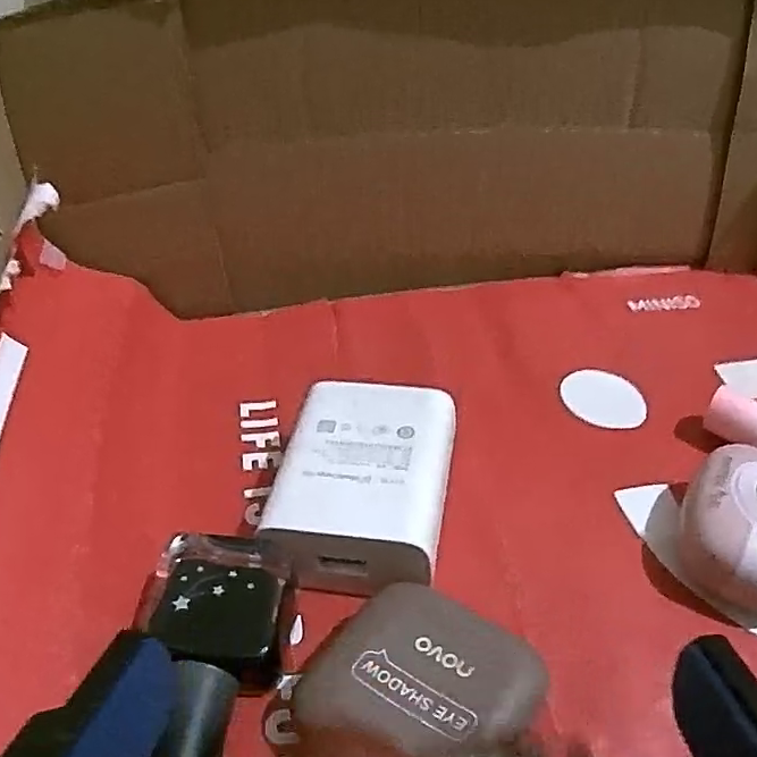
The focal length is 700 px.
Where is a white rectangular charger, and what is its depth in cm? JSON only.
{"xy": [368, 482], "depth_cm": 17.8}
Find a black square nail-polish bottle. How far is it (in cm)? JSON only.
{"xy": [209, 624], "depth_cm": 15.3}
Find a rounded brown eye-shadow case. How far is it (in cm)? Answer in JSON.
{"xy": [425, 675], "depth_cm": 14.7}
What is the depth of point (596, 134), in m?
0.246
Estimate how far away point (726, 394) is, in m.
0.218
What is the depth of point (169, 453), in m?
0.213
